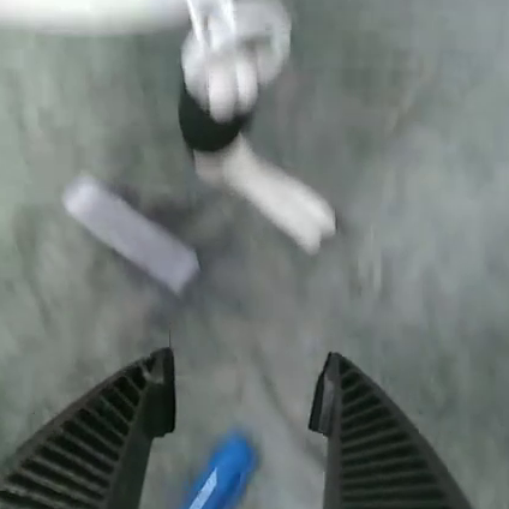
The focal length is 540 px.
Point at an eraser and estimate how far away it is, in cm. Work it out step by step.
Location: (130, 235)
Opposite edges: (116, 251), (143, 214)
Size in the image = √((143 − 116)² + (251 − 214)²) = 46 px
Physical size ≈ 1.9 cm
Distance = focal length × physical size / size in the image = 540 × 1.9 / 46 = 22.3 cm
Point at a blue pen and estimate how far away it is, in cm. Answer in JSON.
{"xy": [208, 499], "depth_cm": 20.3}
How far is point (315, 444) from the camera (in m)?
0.213
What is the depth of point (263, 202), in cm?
22.7
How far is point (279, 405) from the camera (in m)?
0.217
